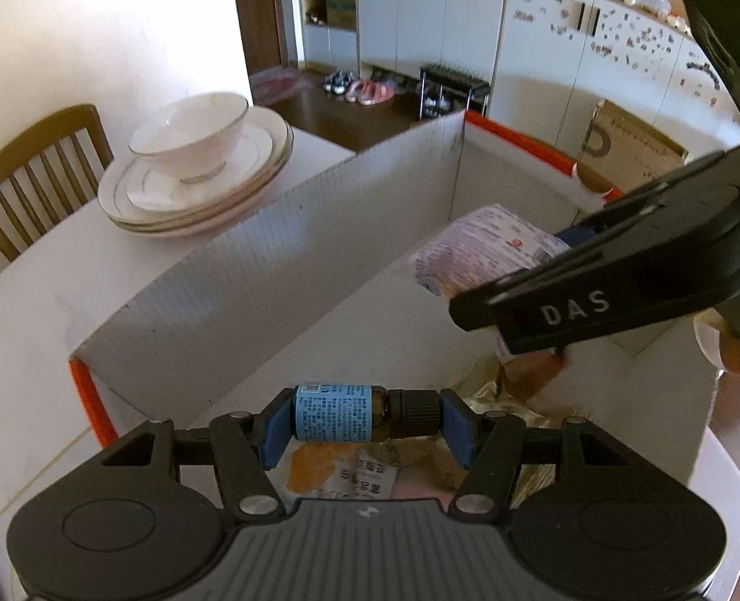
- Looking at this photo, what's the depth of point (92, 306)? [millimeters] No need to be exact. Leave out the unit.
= 259
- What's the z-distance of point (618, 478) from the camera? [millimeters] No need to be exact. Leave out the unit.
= 56
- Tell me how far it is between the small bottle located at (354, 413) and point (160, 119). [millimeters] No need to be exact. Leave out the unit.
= 323
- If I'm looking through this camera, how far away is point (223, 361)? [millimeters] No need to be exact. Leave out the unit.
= 197
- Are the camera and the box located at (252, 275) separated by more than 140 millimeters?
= yes
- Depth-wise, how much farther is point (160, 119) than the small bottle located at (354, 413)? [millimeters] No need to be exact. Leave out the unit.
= 144
